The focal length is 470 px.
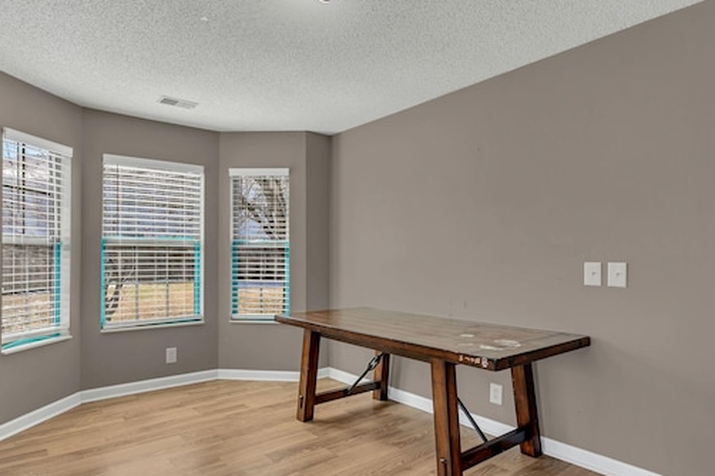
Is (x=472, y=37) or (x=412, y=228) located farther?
(x=412, y=228)

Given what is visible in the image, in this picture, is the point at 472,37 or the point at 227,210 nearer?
the point at 472,37

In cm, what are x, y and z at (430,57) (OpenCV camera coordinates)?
(43, -106, 287)

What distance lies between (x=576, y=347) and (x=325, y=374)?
2532mm

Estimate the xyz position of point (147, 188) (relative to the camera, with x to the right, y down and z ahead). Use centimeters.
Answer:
(-184, -43, 397)

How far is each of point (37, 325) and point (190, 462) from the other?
1.63m

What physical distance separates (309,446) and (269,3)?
8.12 ft

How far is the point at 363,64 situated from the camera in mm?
2944

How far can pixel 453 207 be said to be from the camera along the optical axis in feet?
11.3

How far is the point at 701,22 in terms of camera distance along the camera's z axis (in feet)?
7.80

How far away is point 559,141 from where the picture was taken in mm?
2870

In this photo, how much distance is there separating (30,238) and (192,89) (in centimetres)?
157

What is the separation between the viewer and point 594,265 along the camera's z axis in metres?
2.68

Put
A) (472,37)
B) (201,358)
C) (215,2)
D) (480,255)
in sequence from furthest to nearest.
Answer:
1. (201,358)
2. (480,255)
3. (472,37)
4. (215,2)

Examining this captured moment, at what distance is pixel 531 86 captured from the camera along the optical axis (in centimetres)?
301

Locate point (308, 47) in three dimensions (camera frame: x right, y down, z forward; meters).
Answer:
(-0.29, -1.08, 2.70)

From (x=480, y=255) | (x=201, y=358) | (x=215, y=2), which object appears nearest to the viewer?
(x=215, y=2)

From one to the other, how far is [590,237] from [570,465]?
129cm

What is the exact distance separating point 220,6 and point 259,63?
66 centimetres

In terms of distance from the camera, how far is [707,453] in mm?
2259

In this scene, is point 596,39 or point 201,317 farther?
point 201,317

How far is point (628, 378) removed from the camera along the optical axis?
252 cm

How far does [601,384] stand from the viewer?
2615 millimetres
